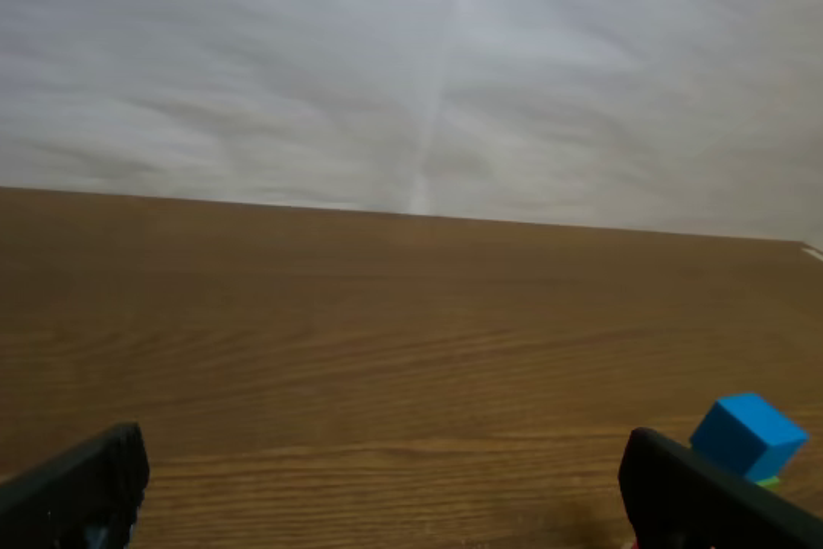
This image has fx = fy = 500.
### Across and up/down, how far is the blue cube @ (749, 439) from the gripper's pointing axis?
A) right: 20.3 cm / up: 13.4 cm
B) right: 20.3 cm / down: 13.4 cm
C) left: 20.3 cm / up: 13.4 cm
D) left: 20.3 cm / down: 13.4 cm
B

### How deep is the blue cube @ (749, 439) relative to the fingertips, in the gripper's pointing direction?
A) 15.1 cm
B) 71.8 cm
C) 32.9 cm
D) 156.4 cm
A

